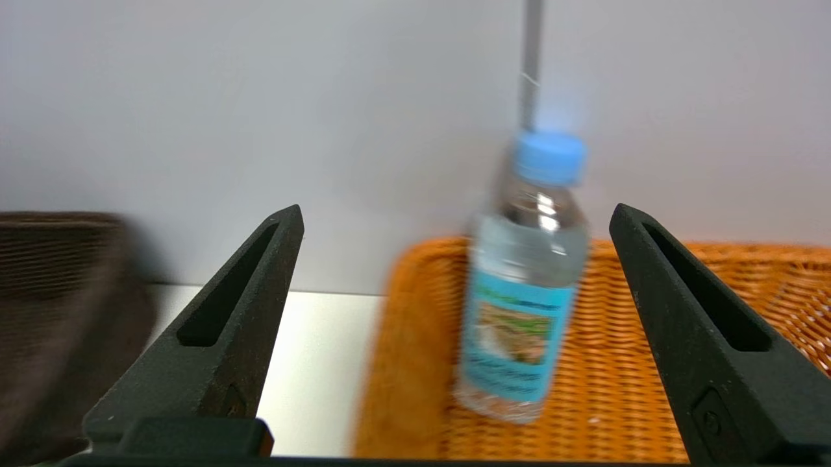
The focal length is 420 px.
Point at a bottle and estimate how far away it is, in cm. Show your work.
Position in the image: (529, 244)
Endpoints: (470, 259), (575, 289)
Apparent size = √((575 − 470)² + (289 − 259)²) = 109 px
Real size ≈ 5.8 cm
Distance from the camera = focal length × real size / apparent size = 420 × 5.8 / 109 = 22.3 cm
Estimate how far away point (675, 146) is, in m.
0.235
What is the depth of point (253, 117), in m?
0.260
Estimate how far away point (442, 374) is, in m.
0.302
